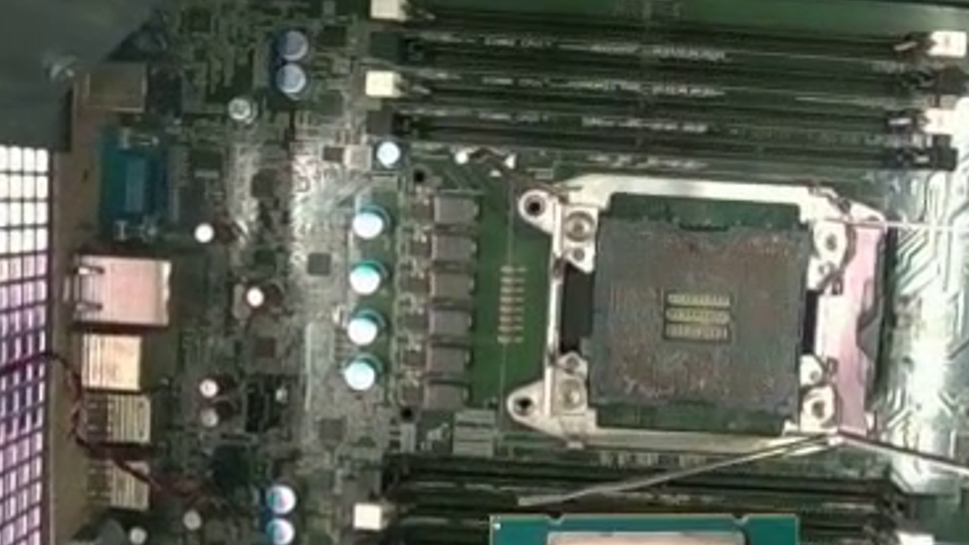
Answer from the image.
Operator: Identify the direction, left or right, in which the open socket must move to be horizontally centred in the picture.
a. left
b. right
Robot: a. left
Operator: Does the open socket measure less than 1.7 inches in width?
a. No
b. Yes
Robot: a. No
